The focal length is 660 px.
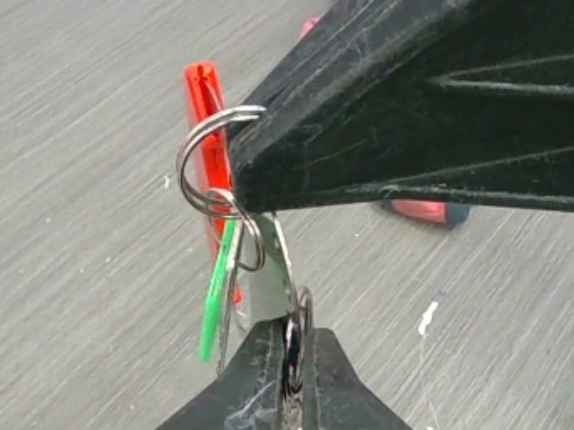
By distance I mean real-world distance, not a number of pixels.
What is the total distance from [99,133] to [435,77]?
1.740 ft

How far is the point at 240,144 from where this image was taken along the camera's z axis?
0.110 metres

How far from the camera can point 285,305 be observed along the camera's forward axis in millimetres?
139

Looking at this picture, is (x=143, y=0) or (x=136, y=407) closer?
(x=136, y=407)

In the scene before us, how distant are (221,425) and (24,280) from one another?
461 mm

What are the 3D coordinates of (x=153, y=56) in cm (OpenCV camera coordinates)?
(-13.0, -15.4, 65.2)

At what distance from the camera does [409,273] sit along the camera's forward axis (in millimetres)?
535

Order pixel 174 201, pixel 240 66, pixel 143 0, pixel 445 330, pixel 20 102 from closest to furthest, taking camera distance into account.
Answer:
pixel 445 330 → pixel 174 201 → pixel 20 102 → pixel 240 66 → pixel 143 0

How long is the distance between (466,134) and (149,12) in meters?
0.632

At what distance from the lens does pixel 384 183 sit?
4.53 inches

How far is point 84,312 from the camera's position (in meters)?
0.493

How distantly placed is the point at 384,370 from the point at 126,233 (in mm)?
233

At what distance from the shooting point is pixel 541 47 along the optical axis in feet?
0.328

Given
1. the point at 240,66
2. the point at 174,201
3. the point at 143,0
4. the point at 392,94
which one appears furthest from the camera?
the point at 143,0

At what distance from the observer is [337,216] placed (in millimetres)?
562

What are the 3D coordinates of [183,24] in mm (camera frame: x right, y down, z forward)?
(-105, -192, 682)

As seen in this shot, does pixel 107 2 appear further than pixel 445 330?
Yes

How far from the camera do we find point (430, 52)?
96mm

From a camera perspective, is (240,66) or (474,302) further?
(240,66)

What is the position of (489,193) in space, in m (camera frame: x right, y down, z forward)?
(0.036, -0.004, 0.117)

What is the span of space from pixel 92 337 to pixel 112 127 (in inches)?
8.02

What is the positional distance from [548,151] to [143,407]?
397 mm

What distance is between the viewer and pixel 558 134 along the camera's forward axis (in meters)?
0.115
